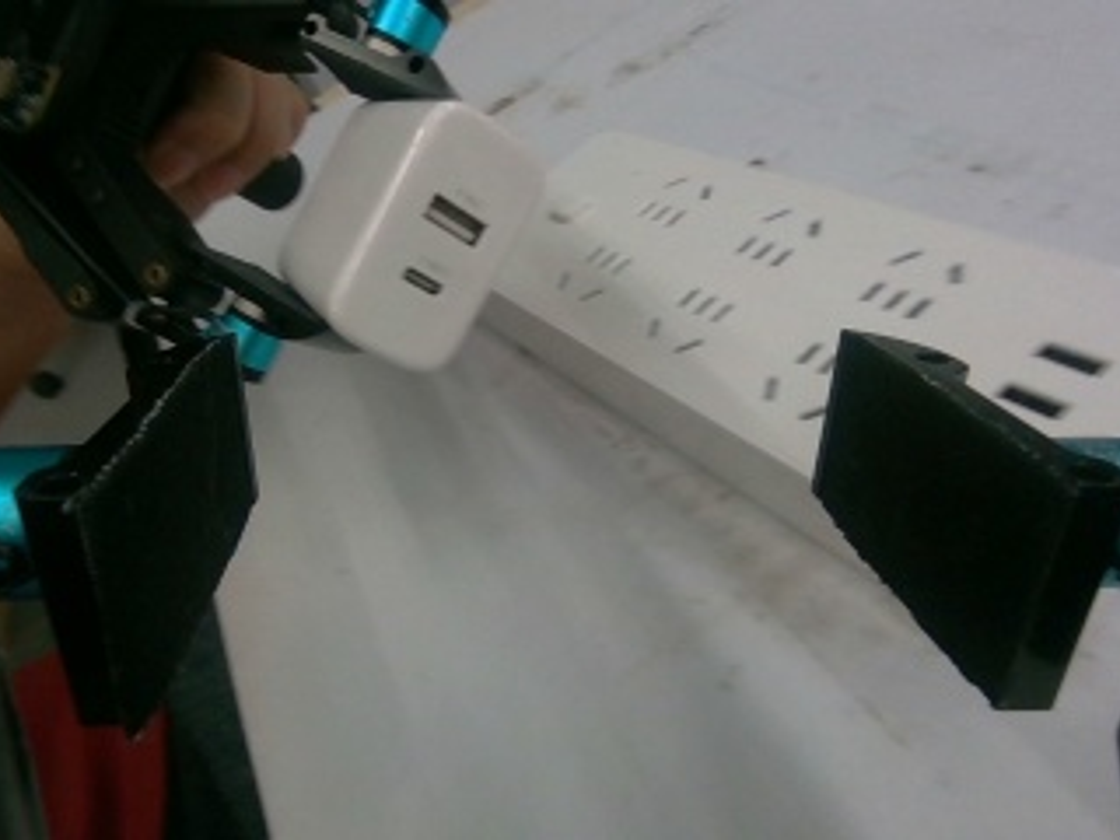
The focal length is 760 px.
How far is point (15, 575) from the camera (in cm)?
7.8
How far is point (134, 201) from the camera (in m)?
0.174
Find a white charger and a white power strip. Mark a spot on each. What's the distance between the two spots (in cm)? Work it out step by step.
White charger: at (428, 187), depth ≈ 14.5 cm
White power strip: at (694, 271), depth ≈ 23.0 cm
Gap across the image ≈ 7.5 cm
Depth gap = 23.0 - 14.5 = 8.5 cm
Straight-line distance = √(gap across the image² + depth gap²) = √(7.5² + 8.5²) = 11.3 cm
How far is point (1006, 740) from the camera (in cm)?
15.1
